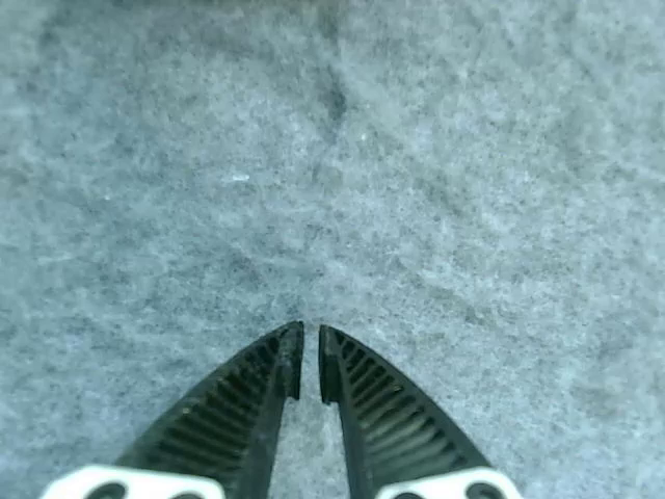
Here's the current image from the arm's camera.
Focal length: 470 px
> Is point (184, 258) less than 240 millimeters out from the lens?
yes
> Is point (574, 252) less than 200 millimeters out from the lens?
yes
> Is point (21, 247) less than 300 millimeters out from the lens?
yes
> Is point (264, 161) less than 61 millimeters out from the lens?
no
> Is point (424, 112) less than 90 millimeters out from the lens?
no
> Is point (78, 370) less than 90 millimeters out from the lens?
no
